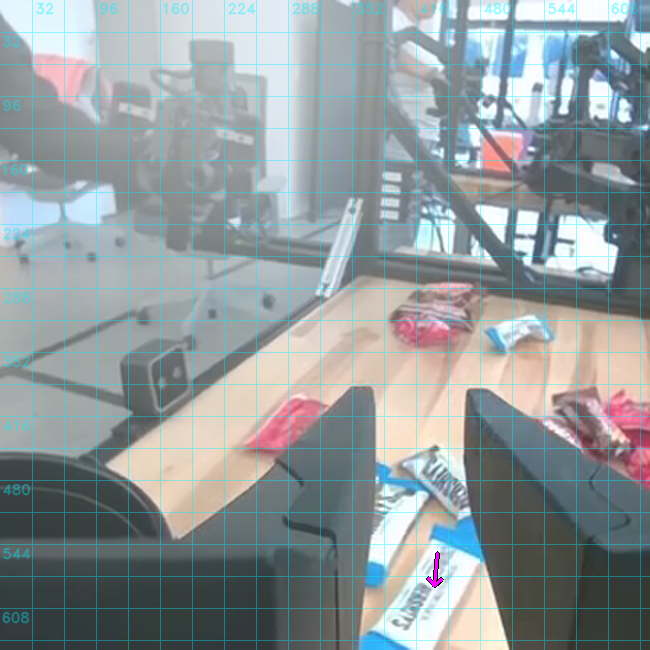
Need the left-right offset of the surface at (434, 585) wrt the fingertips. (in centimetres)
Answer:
Right by 1.9 centimetres.
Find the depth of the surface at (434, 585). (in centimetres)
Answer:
30.4 centimetres.
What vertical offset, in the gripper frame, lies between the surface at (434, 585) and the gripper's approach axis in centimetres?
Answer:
Down by 17.9 centimetres.
